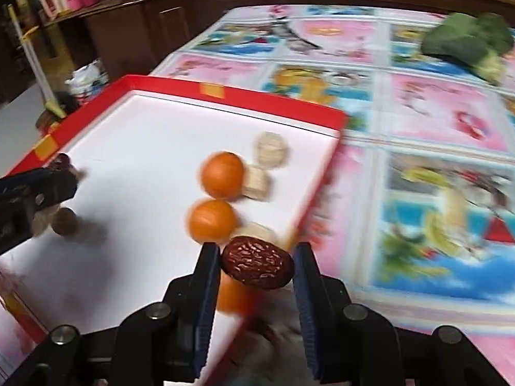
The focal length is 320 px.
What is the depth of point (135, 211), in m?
0.220
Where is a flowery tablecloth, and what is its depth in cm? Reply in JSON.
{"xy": [489, 163], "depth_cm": 21.3}
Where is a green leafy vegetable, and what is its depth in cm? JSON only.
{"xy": [468, 39], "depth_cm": 29.9}
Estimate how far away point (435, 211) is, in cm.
19.3
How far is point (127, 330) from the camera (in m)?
0.068
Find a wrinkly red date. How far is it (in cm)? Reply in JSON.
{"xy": [256, 262], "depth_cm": 11.8}
